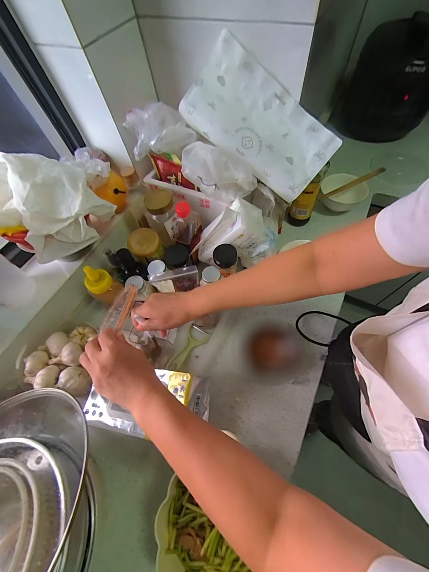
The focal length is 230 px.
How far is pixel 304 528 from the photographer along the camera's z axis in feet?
0.64

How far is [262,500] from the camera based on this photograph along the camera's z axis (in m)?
0.22

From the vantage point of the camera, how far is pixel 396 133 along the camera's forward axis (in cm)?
80.9

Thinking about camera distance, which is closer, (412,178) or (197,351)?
(197,351)

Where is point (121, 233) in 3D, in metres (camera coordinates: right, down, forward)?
(-0.253, -0.143, 0.619)

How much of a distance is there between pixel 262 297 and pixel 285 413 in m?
0.28

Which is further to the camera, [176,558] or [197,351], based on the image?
[197,351]

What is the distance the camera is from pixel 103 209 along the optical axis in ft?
1.53

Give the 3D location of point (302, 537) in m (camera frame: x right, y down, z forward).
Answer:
(0.074, 0.211, 0.192)

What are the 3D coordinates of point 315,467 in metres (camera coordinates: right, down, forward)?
(0.418, 0.753, 0.946)

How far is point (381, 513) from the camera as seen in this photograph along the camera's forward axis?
33.21 inches

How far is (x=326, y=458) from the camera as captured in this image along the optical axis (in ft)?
3.16

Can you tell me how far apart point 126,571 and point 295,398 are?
408mm

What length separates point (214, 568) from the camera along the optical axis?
0.32 m

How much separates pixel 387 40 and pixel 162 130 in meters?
0.82

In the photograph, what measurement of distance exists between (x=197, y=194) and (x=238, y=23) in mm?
295

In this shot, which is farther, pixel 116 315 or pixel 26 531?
pixel 116 315

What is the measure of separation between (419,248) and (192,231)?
0.43 meters

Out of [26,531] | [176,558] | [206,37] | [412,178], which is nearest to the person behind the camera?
[26,531]

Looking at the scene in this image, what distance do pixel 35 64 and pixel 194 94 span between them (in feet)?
1.03

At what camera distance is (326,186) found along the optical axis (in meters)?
0.68

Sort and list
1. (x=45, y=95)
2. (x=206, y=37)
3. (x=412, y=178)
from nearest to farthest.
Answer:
(x=206, y=37), (x=45, y=95), (x=412, y=178)

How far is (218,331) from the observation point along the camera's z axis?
55.5 cm
